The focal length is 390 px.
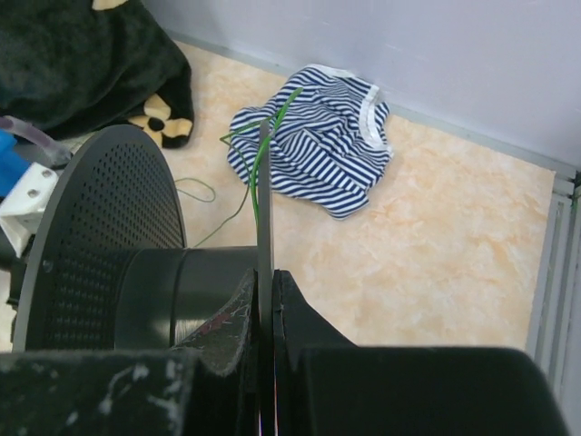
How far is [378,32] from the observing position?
55.8 centimetres

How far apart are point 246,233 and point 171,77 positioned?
0.270m

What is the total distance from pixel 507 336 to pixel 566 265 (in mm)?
160

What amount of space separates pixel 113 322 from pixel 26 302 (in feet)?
0.142

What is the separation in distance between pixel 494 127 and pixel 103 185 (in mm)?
635

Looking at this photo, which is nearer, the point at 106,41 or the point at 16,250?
the point at 16,250

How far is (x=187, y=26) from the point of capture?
2.240ft

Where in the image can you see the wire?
(271,123)

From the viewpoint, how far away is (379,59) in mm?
598

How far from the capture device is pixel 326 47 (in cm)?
61.6

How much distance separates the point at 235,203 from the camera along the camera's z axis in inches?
22.13

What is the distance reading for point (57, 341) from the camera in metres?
0.115

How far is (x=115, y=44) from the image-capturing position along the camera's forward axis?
0.523m

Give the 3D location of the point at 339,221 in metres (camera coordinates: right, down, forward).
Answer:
(0.070, 0.005, 0.560)

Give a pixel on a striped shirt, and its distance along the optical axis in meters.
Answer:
[315,136], 0.563 meters

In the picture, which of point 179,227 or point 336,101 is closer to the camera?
point 179,227

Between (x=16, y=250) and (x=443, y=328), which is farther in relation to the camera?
(x=443, y=328)

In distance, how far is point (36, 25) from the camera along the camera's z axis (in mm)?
448

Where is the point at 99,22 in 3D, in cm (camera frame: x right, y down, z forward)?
(-24.7, -25.3, 49.9)
